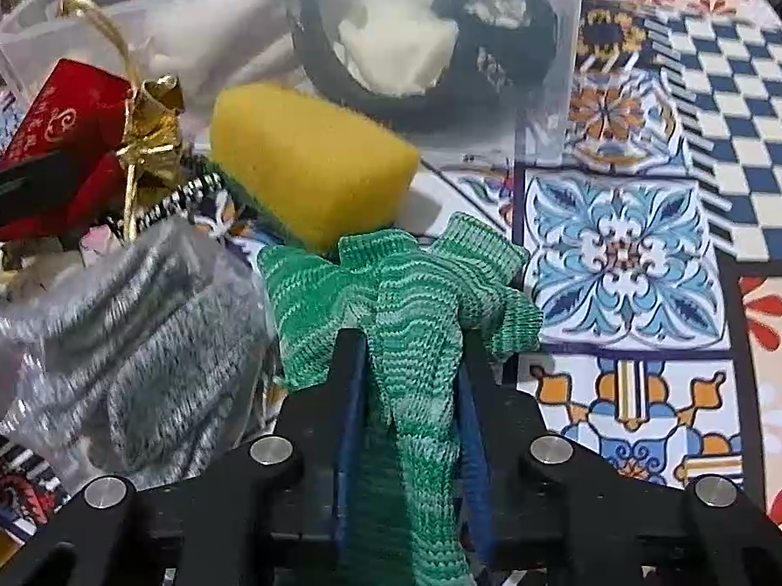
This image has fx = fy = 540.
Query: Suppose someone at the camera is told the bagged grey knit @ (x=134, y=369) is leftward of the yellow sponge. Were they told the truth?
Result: yes
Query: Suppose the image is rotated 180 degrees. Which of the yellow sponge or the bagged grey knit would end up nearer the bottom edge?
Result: the yellow sponge
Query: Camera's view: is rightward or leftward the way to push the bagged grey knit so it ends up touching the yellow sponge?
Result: rightward
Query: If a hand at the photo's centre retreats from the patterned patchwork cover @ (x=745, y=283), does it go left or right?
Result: left
